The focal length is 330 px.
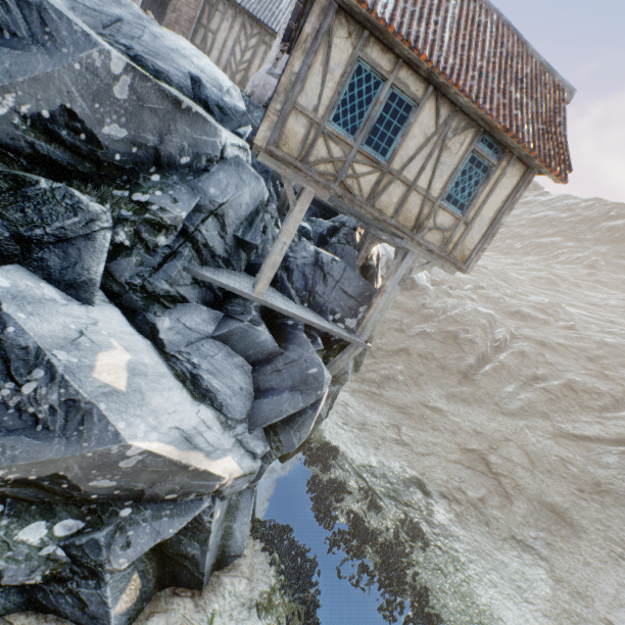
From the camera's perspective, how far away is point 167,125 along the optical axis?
20.6 feet

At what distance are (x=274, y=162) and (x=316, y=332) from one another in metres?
4.41

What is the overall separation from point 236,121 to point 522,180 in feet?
24.2

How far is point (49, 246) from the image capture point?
520 centimetres

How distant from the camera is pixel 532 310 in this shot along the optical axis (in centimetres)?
3935

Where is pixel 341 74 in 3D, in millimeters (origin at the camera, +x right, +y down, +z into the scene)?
(593, -4810, 6628)

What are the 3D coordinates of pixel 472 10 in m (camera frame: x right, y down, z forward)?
(3.95, -7.44, 8.06)

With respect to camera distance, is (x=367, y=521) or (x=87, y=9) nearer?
(x=87, y=9)

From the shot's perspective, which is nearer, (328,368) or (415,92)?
(415,92)

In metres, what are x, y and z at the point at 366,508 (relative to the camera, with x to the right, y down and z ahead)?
(2.20, 8.01, 13.27)

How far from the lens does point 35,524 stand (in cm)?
532

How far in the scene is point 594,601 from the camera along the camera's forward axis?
12528mm

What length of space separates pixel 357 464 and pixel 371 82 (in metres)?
15.0

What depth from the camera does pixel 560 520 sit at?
1588 cm

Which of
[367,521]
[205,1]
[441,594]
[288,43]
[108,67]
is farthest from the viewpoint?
[205,1]

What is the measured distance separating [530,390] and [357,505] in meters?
19.4

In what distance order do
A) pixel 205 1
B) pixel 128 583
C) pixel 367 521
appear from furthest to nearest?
pixel 205 1 → pixel 367 521 → pixel 128 583

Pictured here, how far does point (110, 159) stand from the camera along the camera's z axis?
5999 mm

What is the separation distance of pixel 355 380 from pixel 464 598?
13612 mm

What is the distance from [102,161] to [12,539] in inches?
249

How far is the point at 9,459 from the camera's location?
4.33m

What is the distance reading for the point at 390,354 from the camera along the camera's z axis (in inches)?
1045

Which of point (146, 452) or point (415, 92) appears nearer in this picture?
point (146, 452)
